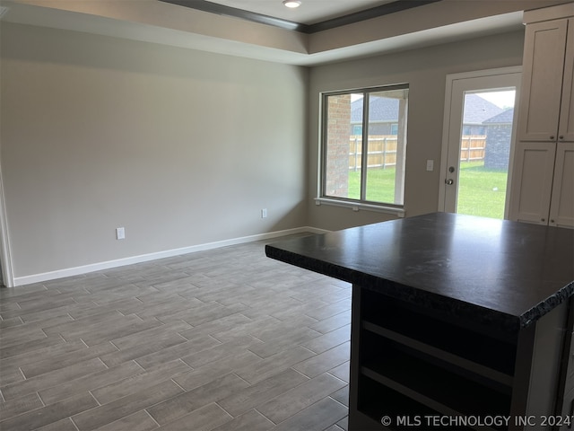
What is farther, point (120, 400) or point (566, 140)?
point (566, 140)

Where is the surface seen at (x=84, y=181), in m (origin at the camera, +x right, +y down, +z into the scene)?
(-2.08, -0.35, 4.25)

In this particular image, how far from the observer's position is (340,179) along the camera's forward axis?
19.8 feet

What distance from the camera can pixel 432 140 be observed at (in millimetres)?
4691

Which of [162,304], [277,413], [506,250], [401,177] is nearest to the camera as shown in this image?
[506,250]

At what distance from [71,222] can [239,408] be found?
298cm

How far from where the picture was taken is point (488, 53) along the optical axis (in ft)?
13.5

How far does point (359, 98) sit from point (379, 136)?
614 mm

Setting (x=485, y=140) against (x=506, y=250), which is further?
(x=485, y=140)

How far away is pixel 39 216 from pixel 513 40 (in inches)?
191

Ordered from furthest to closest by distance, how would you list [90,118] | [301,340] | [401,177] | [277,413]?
[401,177], [90,118], [301,340], [277,413]

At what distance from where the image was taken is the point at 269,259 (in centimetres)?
482

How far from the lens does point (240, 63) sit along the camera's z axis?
525 centimetres

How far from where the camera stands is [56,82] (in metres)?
3.95

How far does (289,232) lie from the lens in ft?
20.4

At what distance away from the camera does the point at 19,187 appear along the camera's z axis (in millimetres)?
3883

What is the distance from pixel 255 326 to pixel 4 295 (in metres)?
2.38

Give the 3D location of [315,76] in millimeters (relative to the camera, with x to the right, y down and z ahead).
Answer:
(407, -1998, 5961)

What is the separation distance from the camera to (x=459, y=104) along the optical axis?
173 inches

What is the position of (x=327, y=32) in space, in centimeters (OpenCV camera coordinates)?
(47, -210, 477)

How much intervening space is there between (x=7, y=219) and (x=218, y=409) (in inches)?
117

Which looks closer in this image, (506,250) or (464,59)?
(506,250)

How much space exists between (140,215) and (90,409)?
2.80m
